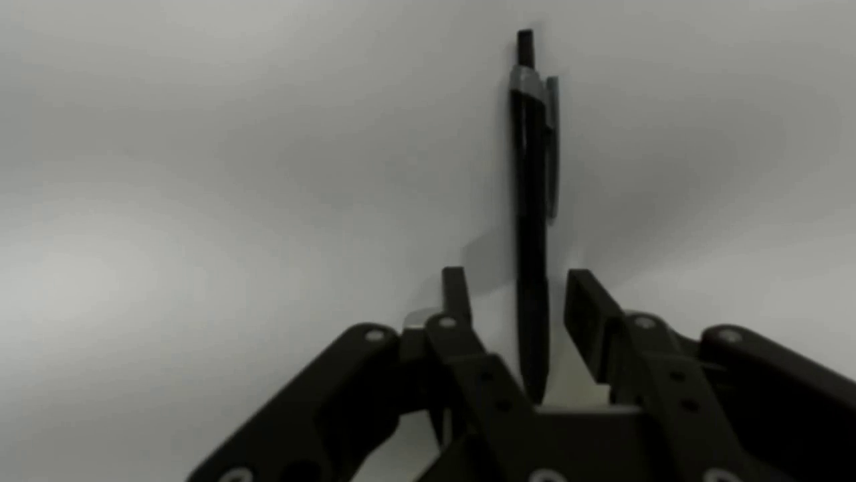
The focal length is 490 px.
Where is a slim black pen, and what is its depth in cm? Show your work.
Position in the image: (531, 233)
Endpoints: (531, 30), (543, 396)
Size in the image = sqrt((543 - 531)**2 + (396 - 30)**2) = 366 px
Physical size ~ 13.5 cm
Depth = focal length * physical size / size in the image = 490 * 13.5 / 366 = 18.1 cm
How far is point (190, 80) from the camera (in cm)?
15.1
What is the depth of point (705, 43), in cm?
15.1
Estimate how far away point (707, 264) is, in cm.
18.0
